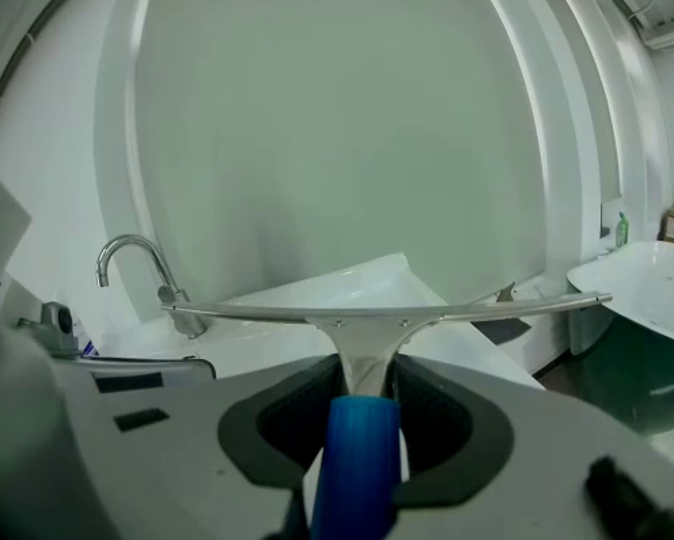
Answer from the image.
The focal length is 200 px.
<question>What's the camera depth reading for point (x=333, y=372) in cm? Number only.</question>
<answer>9.9</answer>
<question>Which one's further back, point (x=377, y=367) or point (x=256, y=161)?</question>
<answer>point (x=256, y=161)</answer>
<question>How far is point (x=468, y=290) from where the picture was taken in cm? Number only.</question>
<answer>74.0</answer>
<question>Which is closer: point (x=397, y=279), point (x=525, y=358)?</question>
<answer>point (x=397, y=279)</answer>
<question>Could you estimate how far point (x=413, y=203) is from the camera in cm? Number only.</question>
<answer>62.7</answer>
<question>For the log: distance between point (x=377, y=367) and point (x=256, y=161) in cm? Number only.</question>
<answer>67.0</answer>
